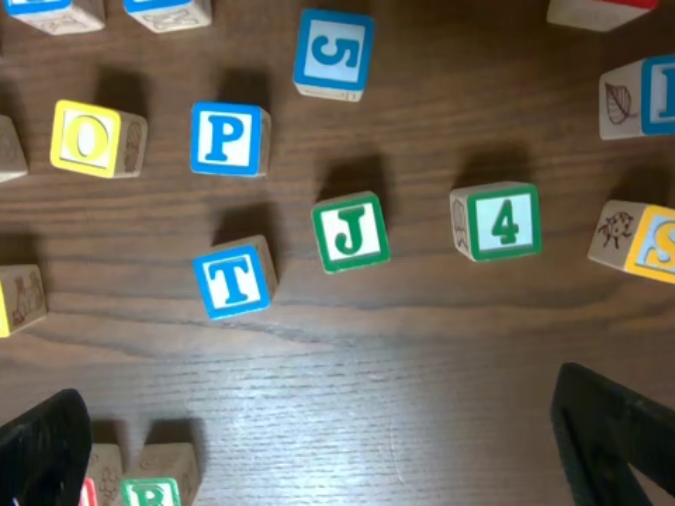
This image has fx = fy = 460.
Does the end effector have to travel left to line up with the yellow block at (87, 124)? -> Yes
How much does the wrist need to advance for the fingertips to be even with the yellow block at (87, 124) in cm? Round it. Tell me briefly. -> 13 centimeters or so.
Vertical offset of the yellow block at (87, 124) w.r.t. gripper axis, tool frame. Give it in cm. Round it. Tell me briefly. -> Approximately 4 centimeters up.
